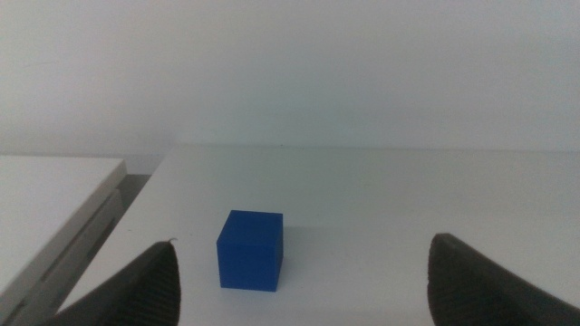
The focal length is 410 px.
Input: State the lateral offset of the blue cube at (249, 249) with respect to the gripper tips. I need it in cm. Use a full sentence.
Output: I need to move sideways to line up with the blue cube at (249, 249), and the move is 3.8 cm to the left.
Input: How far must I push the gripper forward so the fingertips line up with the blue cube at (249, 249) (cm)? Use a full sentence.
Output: The approach-axis offset between the TCP and the blue cube at (249, 249) is 19.2 cm.
